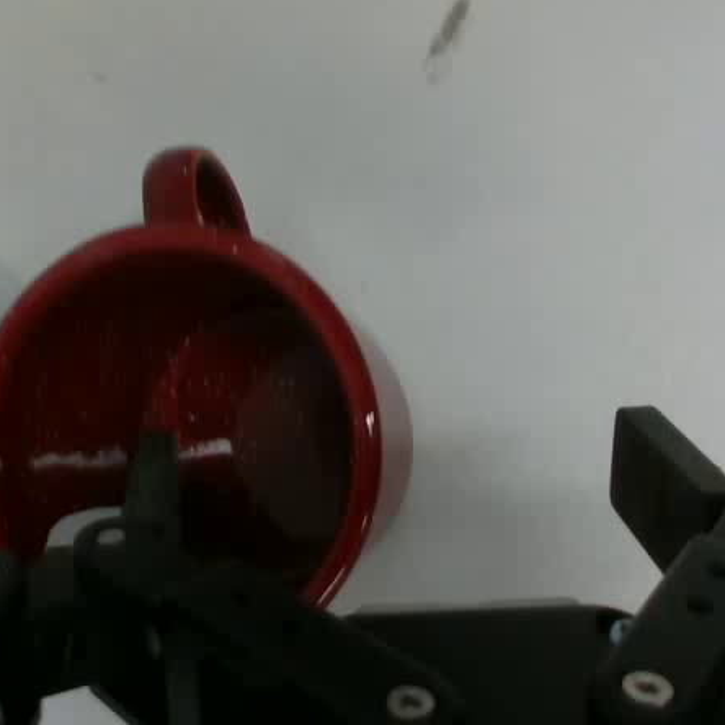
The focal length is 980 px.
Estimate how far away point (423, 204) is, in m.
0.287
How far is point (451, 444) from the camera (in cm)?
28.0
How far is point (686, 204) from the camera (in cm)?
26.8
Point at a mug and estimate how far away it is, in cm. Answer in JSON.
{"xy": [173, 324], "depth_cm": 28.4}
